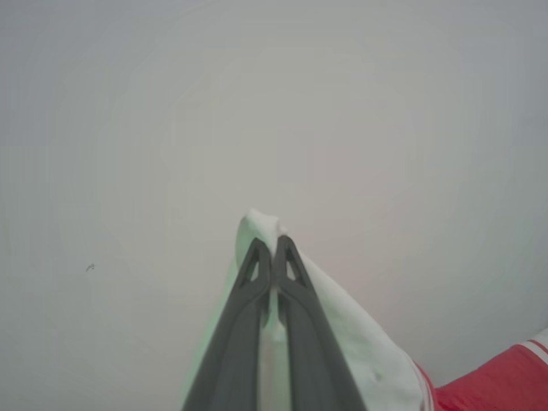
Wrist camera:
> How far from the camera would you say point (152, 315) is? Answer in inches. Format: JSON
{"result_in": 11.6}
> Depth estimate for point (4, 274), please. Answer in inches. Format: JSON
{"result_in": 10.3}
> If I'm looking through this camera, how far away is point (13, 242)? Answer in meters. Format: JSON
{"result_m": 0.265}
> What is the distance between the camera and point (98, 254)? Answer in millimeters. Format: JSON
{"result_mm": 274}
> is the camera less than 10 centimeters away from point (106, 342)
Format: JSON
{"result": false}
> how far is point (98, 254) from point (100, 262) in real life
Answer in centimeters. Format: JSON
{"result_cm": 0.9}
